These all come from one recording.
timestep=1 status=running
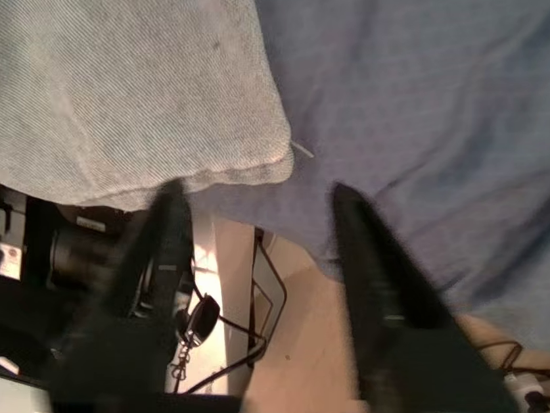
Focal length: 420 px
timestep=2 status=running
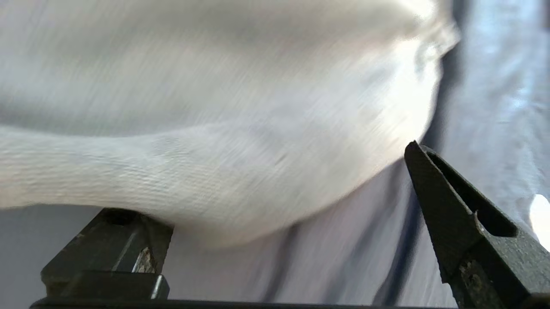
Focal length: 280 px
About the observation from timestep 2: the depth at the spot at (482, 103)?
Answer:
about 31.1 centimetres
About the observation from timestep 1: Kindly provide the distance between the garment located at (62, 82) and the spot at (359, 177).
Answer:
about 12.9 centimetres
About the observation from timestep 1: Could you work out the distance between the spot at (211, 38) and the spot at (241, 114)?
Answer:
about 3.1 centimetres
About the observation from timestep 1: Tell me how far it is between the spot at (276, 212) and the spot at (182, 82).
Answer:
about 8.0 centimetres
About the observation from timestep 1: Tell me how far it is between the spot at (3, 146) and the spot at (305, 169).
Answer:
about 13.9 centimetres
